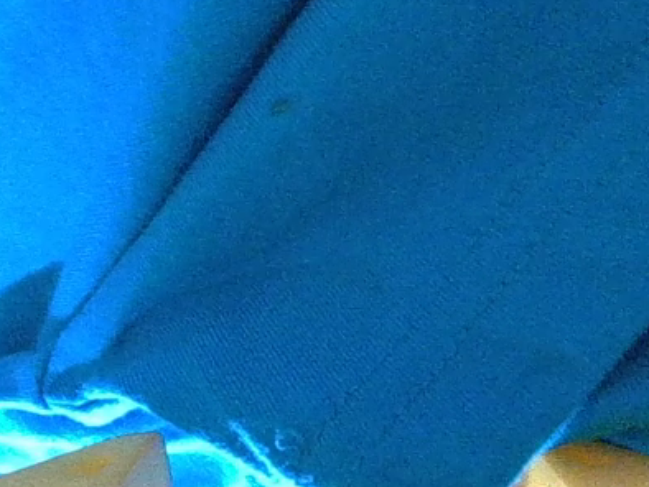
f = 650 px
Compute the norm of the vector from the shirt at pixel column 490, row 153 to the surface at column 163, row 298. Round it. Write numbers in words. six centimetres
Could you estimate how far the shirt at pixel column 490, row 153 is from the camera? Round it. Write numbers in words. eight centimetres
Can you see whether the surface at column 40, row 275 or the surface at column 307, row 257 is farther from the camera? the surface at column 40, row 275
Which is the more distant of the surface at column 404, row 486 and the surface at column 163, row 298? the surface at column 163, row 298
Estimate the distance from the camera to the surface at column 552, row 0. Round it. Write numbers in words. eight centimetres
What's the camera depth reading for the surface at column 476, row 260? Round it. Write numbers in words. eight centimetres
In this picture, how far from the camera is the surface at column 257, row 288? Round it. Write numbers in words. ten centimetres
